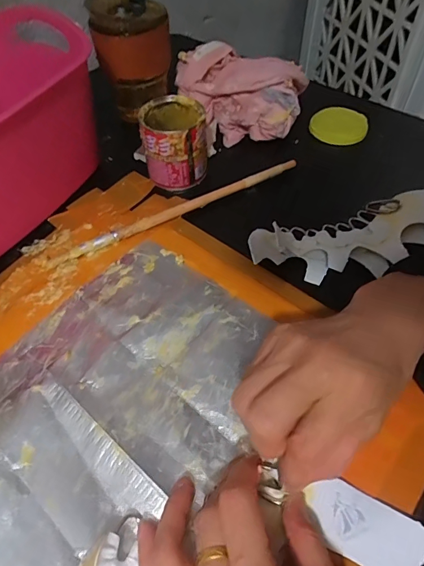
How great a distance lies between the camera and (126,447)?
10.32 inches

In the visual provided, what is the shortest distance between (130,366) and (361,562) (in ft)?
0.616

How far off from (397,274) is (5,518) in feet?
0.982

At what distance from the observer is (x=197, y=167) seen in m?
0.404

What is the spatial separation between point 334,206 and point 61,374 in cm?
33.4

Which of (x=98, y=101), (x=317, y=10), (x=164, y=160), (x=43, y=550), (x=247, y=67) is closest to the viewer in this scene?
(x=43, y=550)

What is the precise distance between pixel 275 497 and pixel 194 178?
295 millimetres

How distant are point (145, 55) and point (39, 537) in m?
0.430

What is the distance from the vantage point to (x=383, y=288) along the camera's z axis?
0.276 m

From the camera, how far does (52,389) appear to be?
11.23 inches

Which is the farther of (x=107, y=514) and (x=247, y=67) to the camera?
(x=247, y=67)

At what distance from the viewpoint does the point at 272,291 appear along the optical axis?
0.343 m

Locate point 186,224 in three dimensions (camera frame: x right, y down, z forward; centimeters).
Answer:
(-2.5, -5.7, 38.7)

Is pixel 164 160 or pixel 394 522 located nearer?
pixel 394 522

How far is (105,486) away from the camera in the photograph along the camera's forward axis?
0.250m

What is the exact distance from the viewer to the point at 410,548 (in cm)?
23.0

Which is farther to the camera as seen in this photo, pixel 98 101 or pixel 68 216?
pixel 98 101

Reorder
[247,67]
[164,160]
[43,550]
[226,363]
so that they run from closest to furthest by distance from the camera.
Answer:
[43,550] → [226,363] → [164,160] → [247,67]

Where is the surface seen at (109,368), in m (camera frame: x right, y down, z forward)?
(-0.077, 0.064, 0.298)

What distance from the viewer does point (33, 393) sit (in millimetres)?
284

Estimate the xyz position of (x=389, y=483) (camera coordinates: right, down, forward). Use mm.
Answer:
(111, 125, 253)

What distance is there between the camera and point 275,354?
0.228 m

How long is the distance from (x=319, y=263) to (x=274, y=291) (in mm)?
46
